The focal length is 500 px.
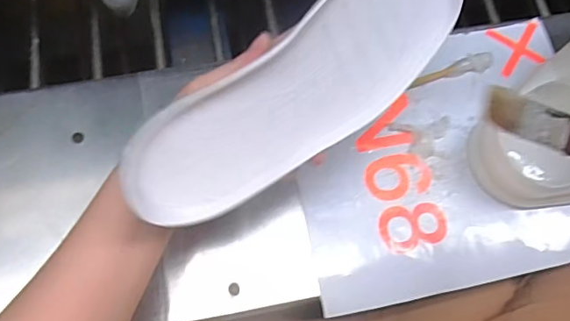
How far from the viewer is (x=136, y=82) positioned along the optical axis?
490mm

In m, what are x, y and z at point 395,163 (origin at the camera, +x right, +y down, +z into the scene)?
(0.103, 0.003, 0.469)

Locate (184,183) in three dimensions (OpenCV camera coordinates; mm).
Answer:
(-62, 14, 315)

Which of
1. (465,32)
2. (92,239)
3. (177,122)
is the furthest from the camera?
(465,32)

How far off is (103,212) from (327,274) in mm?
200

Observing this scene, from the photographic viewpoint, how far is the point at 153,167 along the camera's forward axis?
30.0 cm

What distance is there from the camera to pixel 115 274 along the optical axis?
34.3cm

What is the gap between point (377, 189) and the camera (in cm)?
46.3

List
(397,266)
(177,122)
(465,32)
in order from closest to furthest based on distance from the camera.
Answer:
(177,122)
(397,266)
(465,32)

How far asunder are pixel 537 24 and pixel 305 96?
1.043ft

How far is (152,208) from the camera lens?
301 mm

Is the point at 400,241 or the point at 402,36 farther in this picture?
the point at 400,241

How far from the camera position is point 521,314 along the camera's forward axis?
50.8 centimetres

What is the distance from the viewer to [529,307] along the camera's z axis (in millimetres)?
506

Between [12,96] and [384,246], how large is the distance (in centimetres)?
37.1

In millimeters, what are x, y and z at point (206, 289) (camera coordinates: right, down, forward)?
(-67, 110, 438)

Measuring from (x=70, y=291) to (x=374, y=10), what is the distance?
0.903 feet

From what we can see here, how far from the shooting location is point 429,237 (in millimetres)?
452

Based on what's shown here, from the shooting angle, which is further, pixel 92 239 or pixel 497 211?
pixel 497 211

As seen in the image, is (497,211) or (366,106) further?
(497,211)

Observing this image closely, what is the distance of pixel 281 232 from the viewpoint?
0.453 m

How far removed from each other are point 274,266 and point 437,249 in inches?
5.74

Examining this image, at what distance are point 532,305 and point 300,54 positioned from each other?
363 mm
